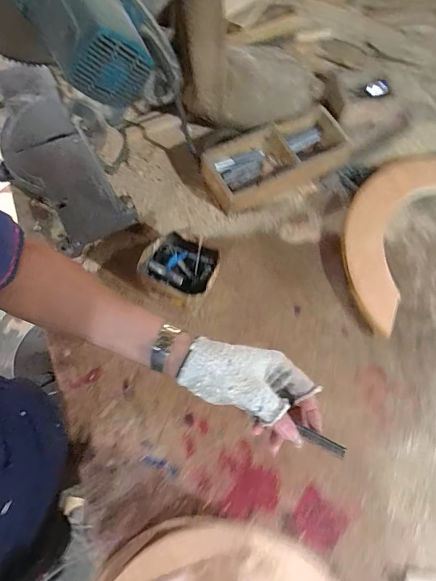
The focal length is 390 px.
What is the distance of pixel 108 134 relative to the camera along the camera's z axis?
0.751 metres

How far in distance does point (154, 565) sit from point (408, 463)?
0.419 meters

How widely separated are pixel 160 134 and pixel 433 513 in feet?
2.752

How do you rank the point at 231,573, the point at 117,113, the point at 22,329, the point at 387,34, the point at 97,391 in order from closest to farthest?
the point at 231,573 < the point at 97,391 < the point at 117,113 < the point at 387,34 < the point at 22,329

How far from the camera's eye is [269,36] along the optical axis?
77.8cm

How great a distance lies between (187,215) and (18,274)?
1.317 feet

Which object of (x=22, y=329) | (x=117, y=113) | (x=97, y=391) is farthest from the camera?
(x=22, y=329)

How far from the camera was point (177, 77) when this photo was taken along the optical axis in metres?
0.657

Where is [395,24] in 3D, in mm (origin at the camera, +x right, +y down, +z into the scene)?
(424, -637, 923)

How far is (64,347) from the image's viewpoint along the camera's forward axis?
66.5 centimetres

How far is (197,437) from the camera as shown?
61.8 centimetres

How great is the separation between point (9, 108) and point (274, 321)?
660 mm

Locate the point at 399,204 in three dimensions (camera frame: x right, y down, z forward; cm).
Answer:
(36.1, -17.1, 76.7)

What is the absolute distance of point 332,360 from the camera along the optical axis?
0.663 meters

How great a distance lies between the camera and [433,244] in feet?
2.461

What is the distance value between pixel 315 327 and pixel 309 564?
35.7 cm

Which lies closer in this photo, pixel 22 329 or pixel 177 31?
pixel 177 31

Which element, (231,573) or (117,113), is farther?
(117,113)

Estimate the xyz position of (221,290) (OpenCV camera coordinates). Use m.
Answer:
(0.006, -0.001, 0.706)

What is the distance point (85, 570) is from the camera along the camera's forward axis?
1120mm

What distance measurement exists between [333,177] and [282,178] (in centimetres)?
10.2

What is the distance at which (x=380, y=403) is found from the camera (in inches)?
25.18

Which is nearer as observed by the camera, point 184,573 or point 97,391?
point 184,573
